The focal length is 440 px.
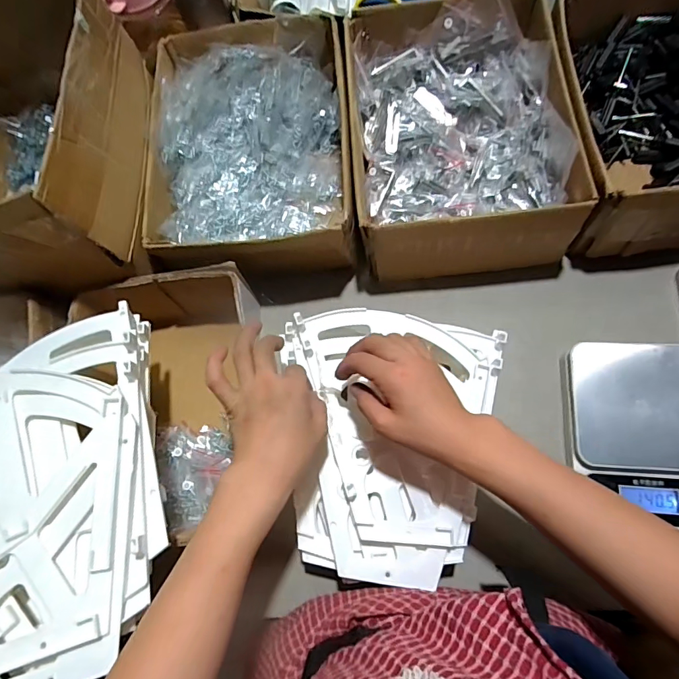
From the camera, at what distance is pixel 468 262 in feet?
1.803

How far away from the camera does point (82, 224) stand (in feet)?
1.451

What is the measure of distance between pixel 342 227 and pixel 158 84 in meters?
0.318

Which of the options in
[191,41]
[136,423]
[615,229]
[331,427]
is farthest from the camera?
[191,41]

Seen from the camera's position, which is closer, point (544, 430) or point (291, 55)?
point (544, 430)

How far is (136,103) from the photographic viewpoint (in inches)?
21.74

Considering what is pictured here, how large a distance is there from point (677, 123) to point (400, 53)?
14.68 inches

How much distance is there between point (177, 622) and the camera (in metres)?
0.303

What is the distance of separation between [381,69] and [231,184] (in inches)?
10.14

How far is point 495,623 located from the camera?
11.26 inches

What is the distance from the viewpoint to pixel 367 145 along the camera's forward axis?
0.618m

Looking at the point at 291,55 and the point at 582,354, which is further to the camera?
the point at 291,55

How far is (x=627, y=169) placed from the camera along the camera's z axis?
60.7cm

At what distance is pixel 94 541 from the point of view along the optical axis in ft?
1.177

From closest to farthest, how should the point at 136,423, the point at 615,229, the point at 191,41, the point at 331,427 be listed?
the point at 136,423 < the point at 331,427 < the point at 615,229 < the point at 191,41

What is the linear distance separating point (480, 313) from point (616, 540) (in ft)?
1.031

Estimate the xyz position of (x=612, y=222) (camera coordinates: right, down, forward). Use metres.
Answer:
(0.311, -0.133, 0.505)

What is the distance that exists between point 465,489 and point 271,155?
1.653 feet

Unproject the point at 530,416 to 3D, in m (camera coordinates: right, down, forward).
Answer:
(0.229, 0.092, 0.522)

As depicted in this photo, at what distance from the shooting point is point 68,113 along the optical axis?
17.04 inches

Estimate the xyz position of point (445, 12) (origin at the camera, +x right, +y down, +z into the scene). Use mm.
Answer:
(135, -413, 578)

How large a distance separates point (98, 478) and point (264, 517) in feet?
0.507
